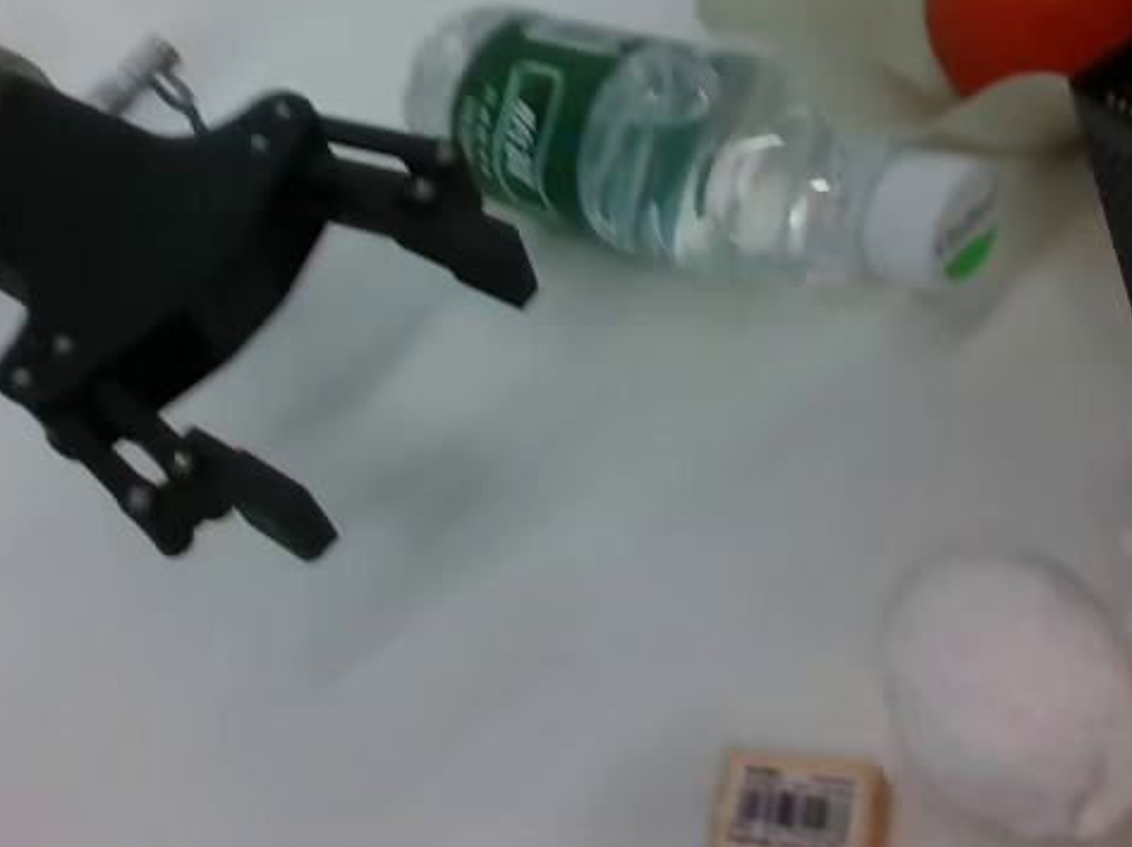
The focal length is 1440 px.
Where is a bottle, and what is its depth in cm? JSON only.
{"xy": [671, 149], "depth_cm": 36.6}
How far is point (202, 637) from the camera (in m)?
0.412
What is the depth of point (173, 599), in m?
0.427
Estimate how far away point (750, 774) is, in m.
0.297
